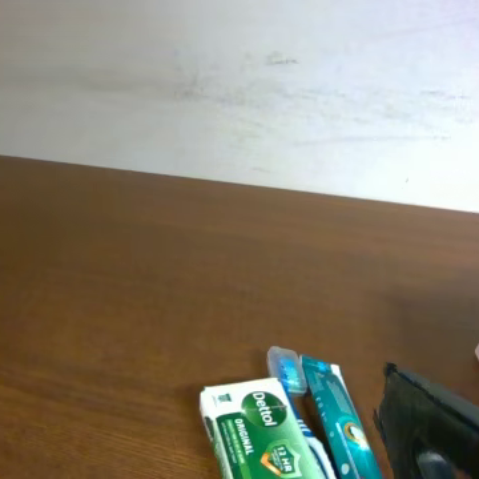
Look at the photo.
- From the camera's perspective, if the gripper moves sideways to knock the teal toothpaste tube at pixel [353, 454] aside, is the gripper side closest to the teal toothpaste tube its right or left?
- right
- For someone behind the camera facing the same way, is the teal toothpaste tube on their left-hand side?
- no
